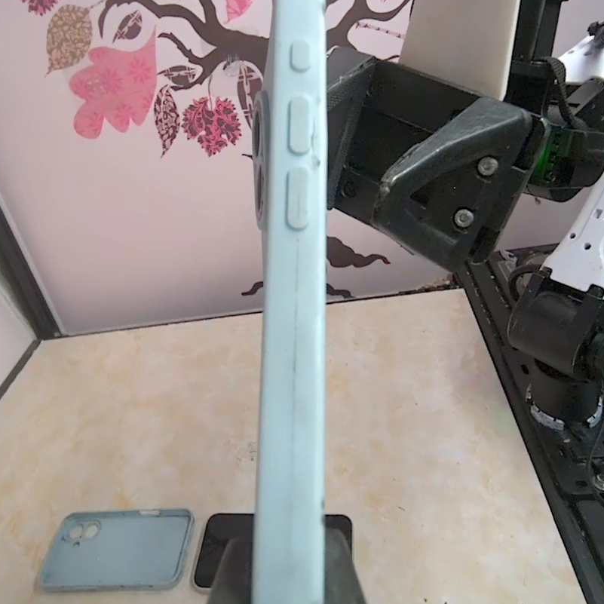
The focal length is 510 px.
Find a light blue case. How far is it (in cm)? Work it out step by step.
Position in the image: (292, 204)
Edges: (262, 344), (323, 344)
Size in the image = 323 - 262 = 61 px
Physical size: about 1.0 cm
Distance from the camera = focal length * physical size / size in the image = 510 * 1.0 / 61 = 8.4 cm
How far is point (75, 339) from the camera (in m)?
0.865
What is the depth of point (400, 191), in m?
0.172
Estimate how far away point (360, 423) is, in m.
0.590
